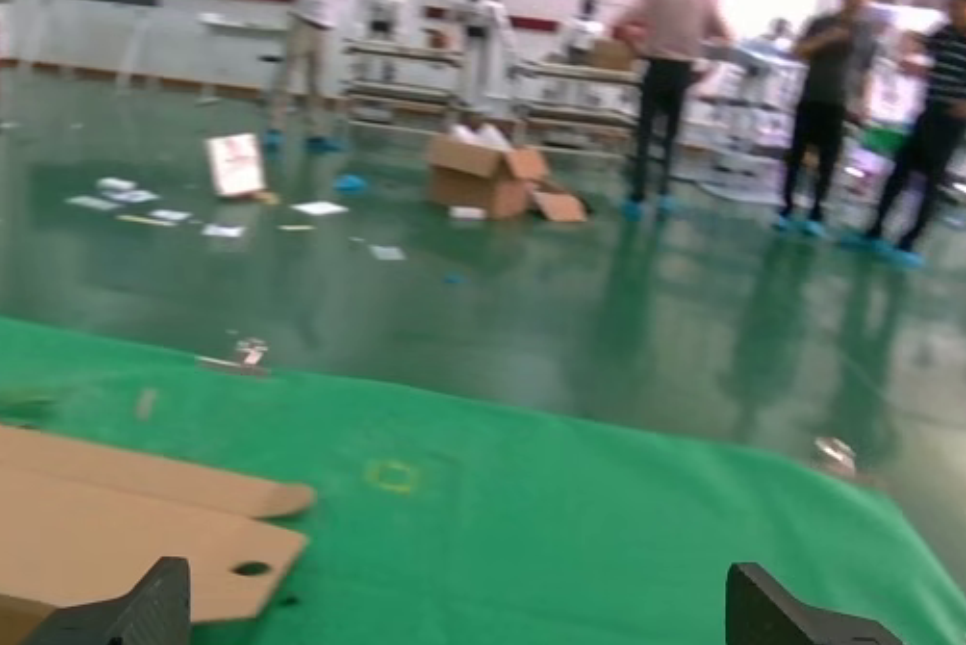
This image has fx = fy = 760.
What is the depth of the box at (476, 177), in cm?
448.5
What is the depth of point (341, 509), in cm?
57.4
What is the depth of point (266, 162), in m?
5.317
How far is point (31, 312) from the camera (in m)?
2.664
